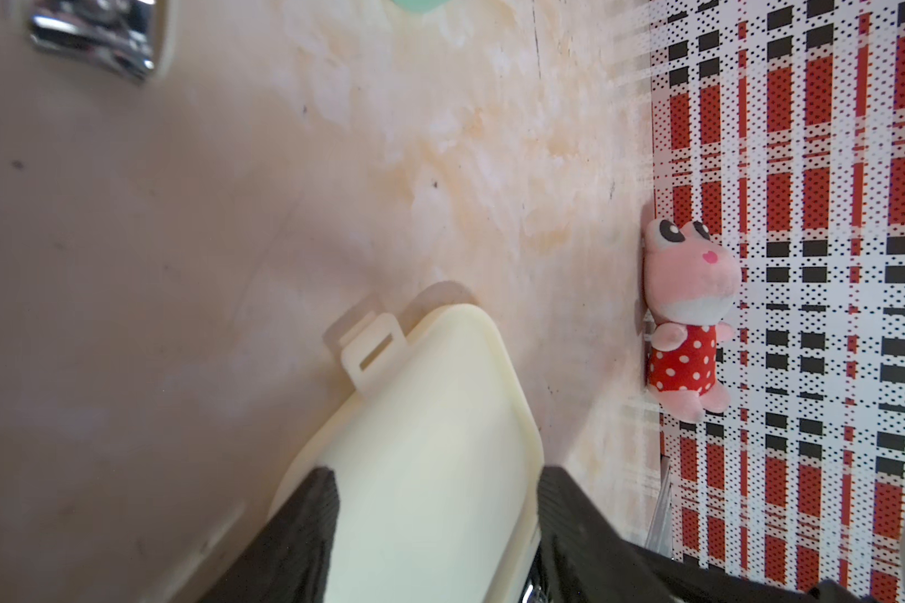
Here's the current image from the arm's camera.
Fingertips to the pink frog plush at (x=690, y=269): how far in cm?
38.9

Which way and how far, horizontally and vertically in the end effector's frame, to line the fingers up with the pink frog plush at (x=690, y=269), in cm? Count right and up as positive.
25.9, -7.8

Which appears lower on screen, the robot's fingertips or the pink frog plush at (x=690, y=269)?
the robot's fingertips

